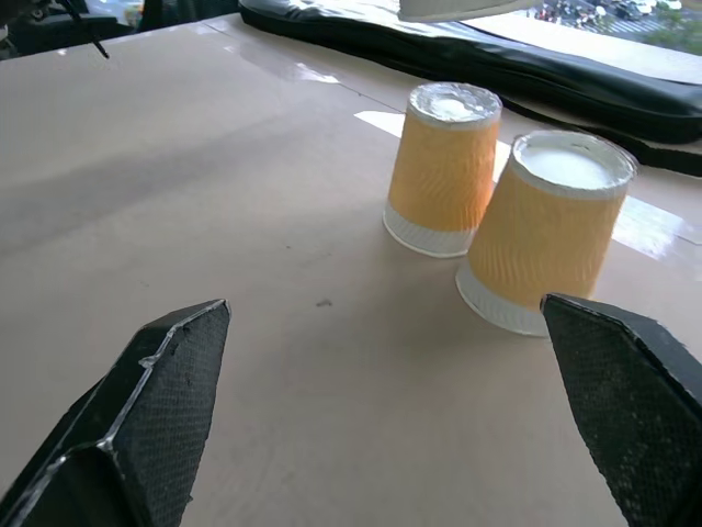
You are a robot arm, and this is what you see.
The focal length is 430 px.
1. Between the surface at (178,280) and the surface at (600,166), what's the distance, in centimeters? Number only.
23
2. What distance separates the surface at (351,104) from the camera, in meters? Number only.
0.42
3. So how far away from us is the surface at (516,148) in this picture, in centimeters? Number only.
19
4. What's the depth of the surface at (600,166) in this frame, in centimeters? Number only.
19
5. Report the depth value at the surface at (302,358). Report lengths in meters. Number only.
0.21
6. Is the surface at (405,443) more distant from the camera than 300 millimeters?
No.
